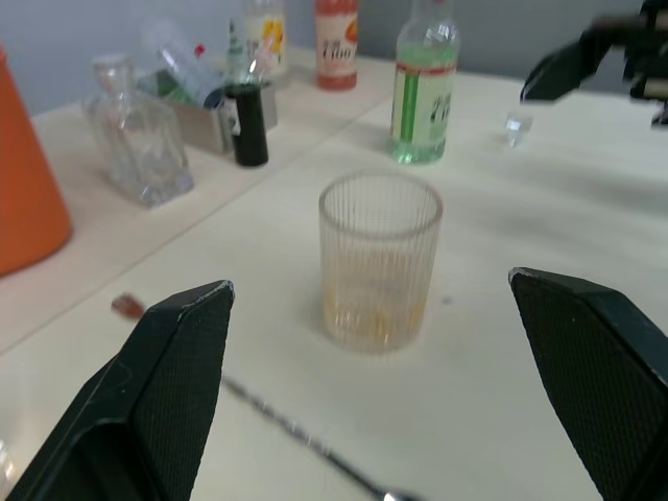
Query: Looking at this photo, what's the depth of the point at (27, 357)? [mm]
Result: 262 mm
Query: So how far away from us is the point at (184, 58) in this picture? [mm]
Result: 503 mm
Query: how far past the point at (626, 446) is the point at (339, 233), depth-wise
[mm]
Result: 145 mm
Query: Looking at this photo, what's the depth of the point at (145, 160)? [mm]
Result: 363 mm
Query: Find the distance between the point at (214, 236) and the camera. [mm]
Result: 357 mm
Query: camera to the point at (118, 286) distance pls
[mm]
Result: 311 mm
